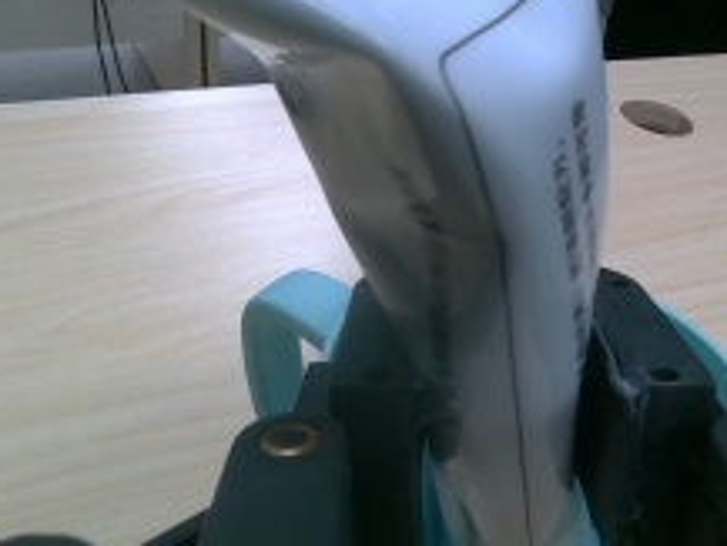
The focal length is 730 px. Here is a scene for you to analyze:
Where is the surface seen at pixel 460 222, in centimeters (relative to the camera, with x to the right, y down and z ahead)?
(1.0, -0.5, 7.1)

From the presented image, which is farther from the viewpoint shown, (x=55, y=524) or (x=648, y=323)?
(x=55, y=524)

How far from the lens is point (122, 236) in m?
0.311

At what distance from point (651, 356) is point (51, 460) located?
0.197m

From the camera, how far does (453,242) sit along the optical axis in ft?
0.239

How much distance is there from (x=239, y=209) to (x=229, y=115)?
8.9 centimetres

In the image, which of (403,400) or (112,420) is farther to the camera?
(112,420)

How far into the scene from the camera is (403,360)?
84mm

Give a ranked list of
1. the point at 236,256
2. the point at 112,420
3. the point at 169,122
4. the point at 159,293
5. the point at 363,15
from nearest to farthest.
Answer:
the point at 363,15 → the point at 112,420 → the point at 159,293 → the point at 236,256 → the point at 169,122

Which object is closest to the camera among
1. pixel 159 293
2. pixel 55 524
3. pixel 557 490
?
pixel 557 490

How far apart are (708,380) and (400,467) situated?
3.5 cm

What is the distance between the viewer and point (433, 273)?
76 mm

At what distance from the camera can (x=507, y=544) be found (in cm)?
9.1

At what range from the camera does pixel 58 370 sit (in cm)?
25.2

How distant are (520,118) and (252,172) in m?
0.303

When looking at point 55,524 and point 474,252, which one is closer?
point 474,252

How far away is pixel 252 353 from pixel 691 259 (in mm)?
251

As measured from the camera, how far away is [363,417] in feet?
0.261

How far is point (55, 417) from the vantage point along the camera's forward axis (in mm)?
237

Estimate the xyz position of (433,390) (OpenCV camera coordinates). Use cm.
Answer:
(0.8, 1.4, 8.5)

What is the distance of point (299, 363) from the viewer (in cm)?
18.2

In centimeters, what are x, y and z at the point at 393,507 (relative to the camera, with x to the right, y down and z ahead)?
(0.3, 2.6, 8.0)
